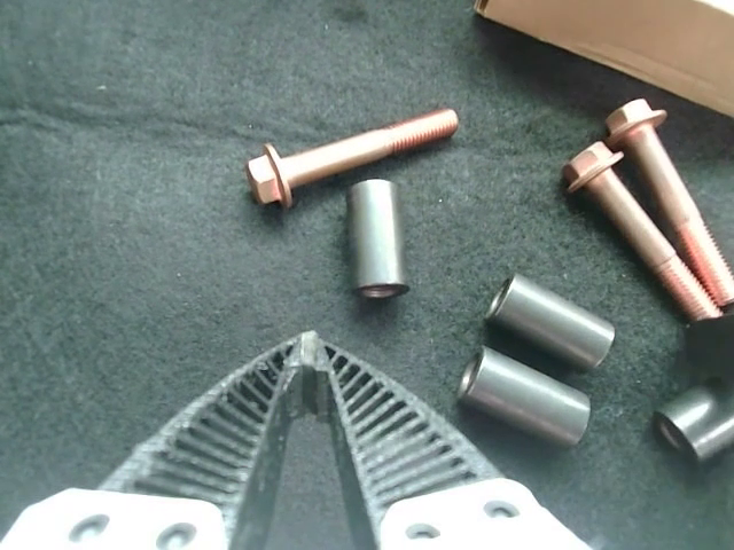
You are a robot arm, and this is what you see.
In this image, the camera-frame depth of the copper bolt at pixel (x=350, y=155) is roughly 0.168 metres.
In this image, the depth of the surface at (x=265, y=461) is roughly 0.100 metres.
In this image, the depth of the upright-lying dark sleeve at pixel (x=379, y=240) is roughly 0.158 metres.
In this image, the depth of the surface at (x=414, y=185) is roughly 0.180 metres.
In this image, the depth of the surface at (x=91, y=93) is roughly 0.170 metres.
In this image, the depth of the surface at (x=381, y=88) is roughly 0.186 metres.
